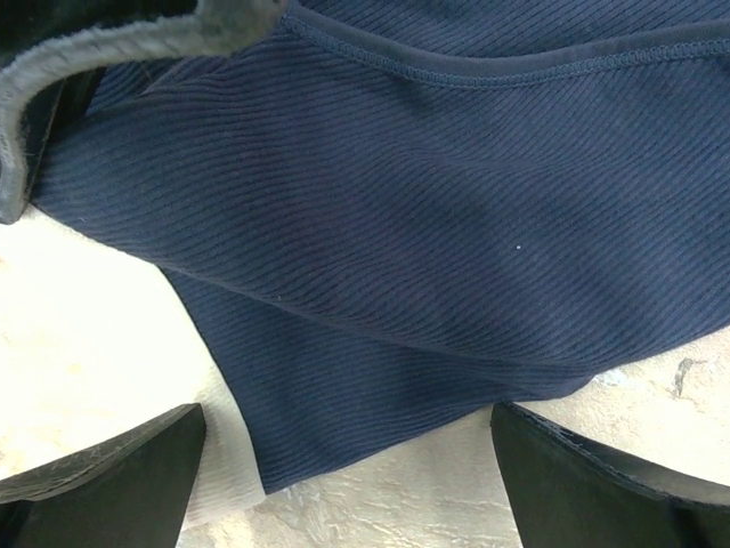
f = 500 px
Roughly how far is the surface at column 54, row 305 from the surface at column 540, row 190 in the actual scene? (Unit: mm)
~158 mm
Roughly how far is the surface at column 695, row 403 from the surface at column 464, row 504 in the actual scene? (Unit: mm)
~76 mm
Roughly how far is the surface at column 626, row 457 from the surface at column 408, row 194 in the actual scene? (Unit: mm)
~79 mm
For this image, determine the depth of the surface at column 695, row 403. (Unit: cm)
~14.9 cm
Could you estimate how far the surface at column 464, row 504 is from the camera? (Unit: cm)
~15.8 cm
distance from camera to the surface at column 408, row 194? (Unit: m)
~0.135 m
